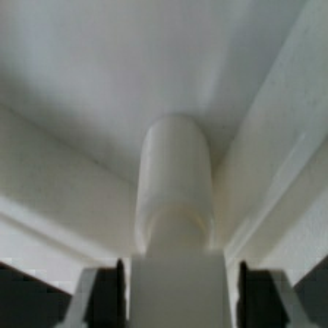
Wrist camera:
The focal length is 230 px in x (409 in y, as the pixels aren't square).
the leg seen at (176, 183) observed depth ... 8.7 cm.
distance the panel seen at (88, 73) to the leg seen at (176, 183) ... 4.7 cm.
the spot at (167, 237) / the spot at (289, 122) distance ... 4.7 cm.
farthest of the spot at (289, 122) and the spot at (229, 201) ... The spot at (229, 201).
